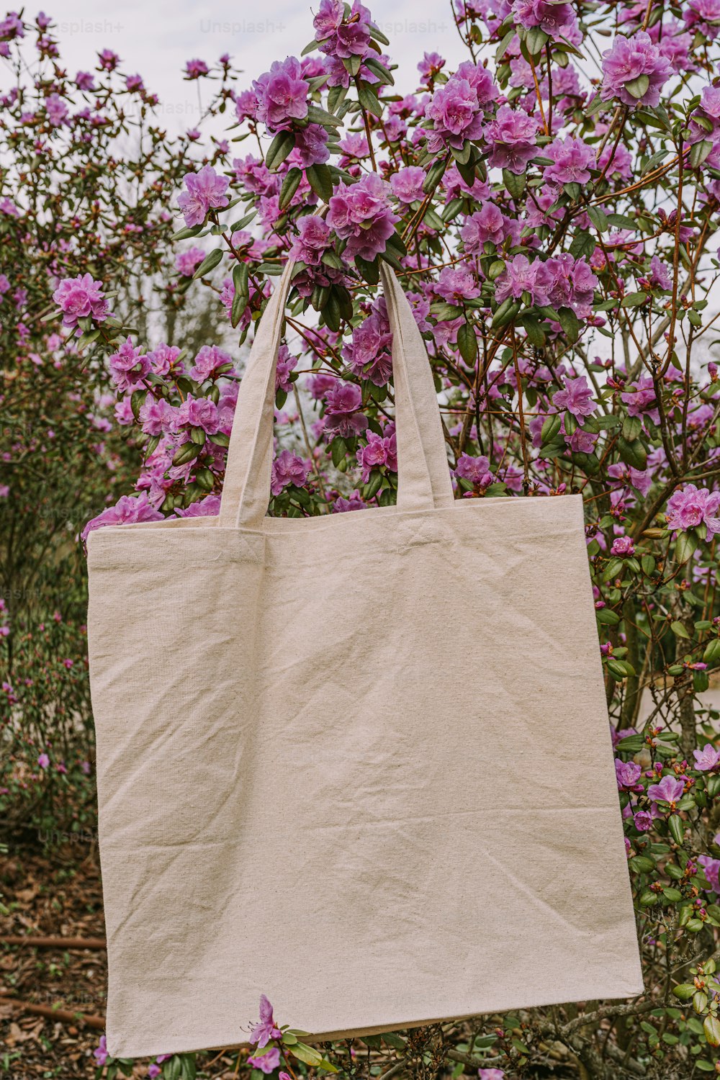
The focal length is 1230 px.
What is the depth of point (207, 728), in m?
0.899
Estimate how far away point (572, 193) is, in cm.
101.9
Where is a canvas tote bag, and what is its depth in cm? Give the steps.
Location: (353, 752)
Opposite edges: (353, 1032), (385, 271)
Size in the image = √((385 - 353)² + (1032 - 271)²) = 762 px
True size ≈ 56.3 cm
Depth = focal length · true size / size in the image = 1230 · 56.3 / 762 = 90.9 cm
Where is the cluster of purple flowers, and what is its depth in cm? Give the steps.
Location: (549, 282)
Opposite edges: (499, 276), (594, 287)
Size in the image = √((594 - 499)² + (287 - 276)²) = 96 px
True size ≈ 8.1 cm
Depth = focal length · true size / size in the image = 1230 · 8.1 / 96 = 103.8 cm
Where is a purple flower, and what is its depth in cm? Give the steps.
Location: (363, 216)
Opposite edges: (361, 179), (366, 261)
Size in the image = √((366 - 361)² + (261 - 179)²) = 82 px
True size ≈ 6.2 cm
Depth = focal length · true size / size in the image = 1230 · 6.2 / 82 = 93.0 cm
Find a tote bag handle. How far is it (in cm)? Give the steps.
Location: (407, 415)
Opposite edges: (230, 441), (435, 393)
Size in the image = √((435 - 230)² + (441 - 393)²) = 211 px
True size ≈ 16.1 cm
Depth = focal length · true size / size in the image = 1230 · 16.1 / 211 = 93.9 cm
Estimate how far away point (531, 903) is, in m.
0.904
